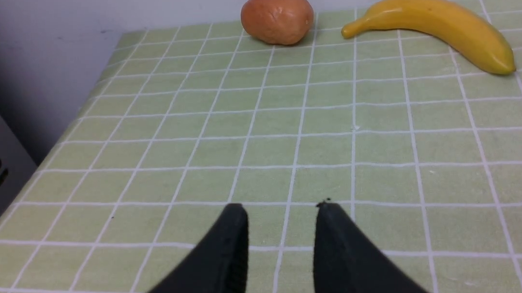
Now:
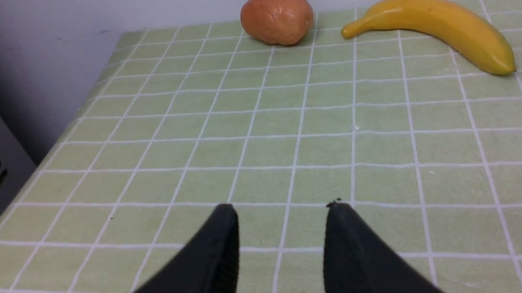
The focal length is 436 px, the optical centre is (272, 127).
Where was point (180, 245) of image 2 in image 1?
[183, 244]
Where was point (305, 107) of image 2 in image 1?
[305, 107]
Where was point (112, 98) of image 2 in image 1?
[113, 98]
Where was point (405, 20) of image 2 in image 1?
[405, 20]
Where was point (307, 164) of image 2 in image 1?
[307, 163]
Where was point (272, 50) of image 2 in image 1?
[273, 50]
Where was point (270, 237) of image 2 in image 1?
[271, 236]
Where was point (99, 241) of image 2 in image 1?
[100, 240]
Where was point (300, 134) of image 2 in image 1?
[300, 133]
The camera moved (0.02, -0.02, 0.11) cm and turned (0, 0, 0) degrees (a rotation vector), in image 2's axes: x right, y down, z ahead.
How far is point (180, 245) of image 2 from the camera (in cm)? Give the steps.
In image 1: (183, 244)
Lens distortion: small
With the camera's turn undone = (183, 244) rotated by (0, 0, 0) degrees = (183, 244)
Shift in x = 183 − 180 = 3 px, too small to triangulate
Estimated depth ≈ 30.0 cm
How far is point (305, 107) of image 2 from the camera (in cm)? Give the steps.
In image 1: (305, 107)
Lens distortion: small
With the camera's turn undone = (305, 107) rotated by (0, 0, 0) degrees = (305, 107)
Shift in x = 305 − 305 = 0 px, too small to triangulate
Estimated depth ≈ 39.6 cm
